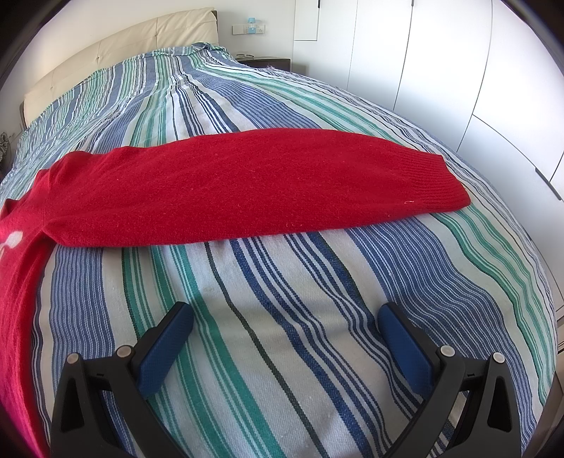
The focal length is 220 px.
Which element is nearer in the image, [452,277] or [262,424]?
[262,424]

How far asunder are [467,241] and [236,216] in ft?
0.55

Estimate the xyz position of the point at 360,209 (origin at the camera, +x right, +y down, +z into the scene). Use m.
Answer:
(0.043, -0.030, 0.138)

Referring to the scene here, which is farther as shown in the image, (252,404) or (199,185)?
(199,185)

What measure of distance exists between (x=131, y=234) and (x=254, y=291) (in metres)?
0.09

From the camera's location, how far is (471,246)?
13.6 centimetres

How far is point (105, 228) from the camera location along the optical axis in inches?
4.52

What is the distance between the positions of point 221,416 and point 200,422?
1.0 centimetres

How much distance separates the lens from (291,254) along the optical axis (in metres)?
0.12

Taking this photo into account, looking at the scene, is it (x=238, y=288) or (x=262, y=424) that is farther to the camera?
(x=238, y=288)

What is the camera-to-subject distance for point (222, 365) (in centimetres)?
8.6

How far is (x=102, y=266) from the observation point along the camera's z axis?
105 millimetres

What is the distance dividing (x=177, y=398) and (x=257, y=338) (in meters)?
0.05

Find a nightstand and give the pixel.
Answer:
(267, 63)

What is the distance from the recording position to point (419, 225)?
5.56 inches

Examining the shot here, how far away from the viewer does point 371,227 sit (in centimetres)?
13.4

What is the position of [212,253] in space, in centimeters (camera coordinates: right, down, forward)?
(-4.2, -0.1, 11.4)

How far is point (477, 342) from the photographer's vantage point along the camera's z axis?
0.10 meters
